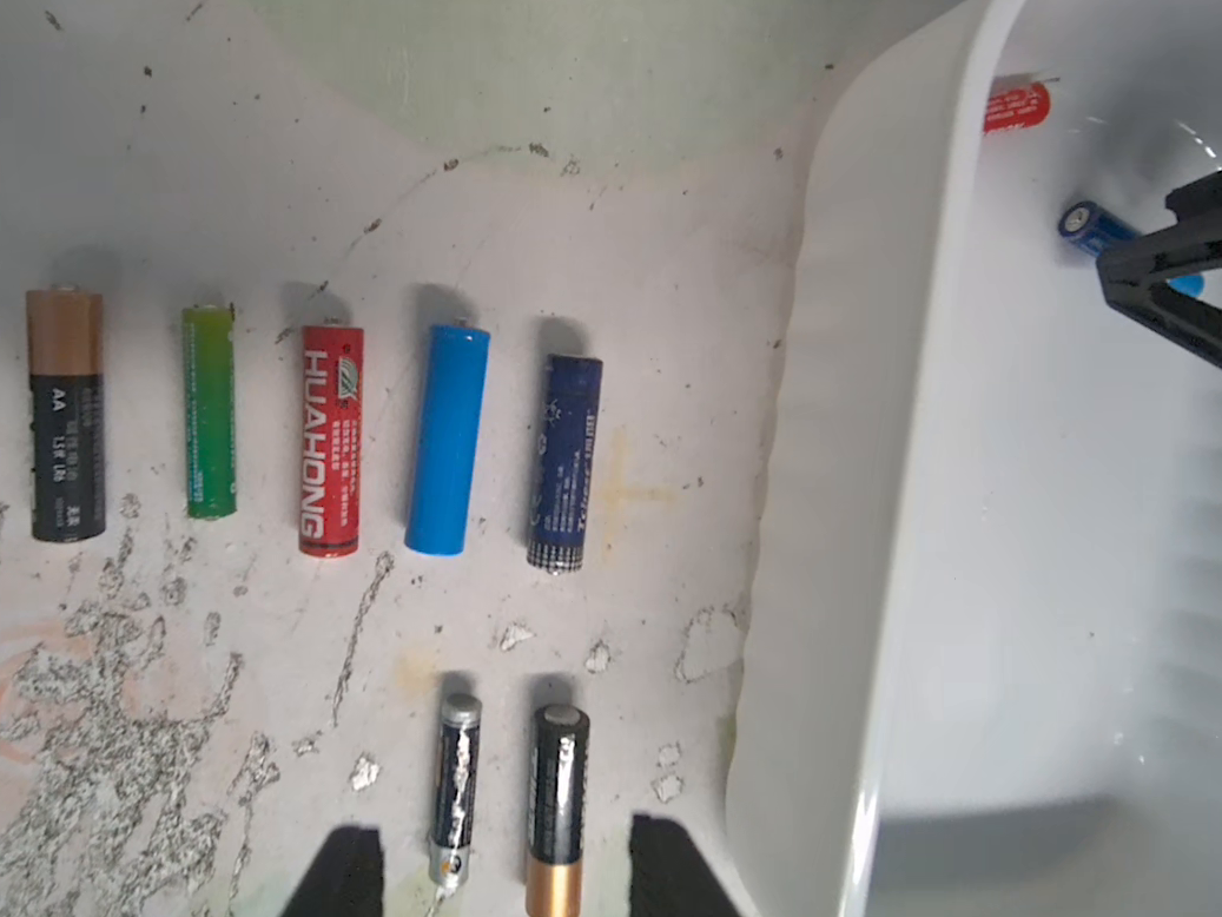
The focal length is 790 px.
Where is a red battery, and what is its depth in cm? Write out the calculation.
Pixel: (329, 342)
Opposite edges: (329, 557), (333, 327)
Size in the image = sqrt((333 - 329)**2 + (557 - 327)**2) = 230 px
True size ~ 4.7 cm
Distance from the camera = focal length * true size / size in the image = 790 * 4.7 / 230 = 16.1 cm
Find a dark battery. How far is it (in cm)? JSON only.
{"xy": [61, 312], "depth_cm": 15.8}
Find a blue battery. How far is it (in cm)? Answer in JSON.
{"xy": [454, 347], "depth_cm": 17.5}
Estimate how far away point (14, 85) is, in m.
0.16
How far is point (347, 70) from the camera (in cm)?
17.5
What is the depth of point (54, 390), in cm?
15.8
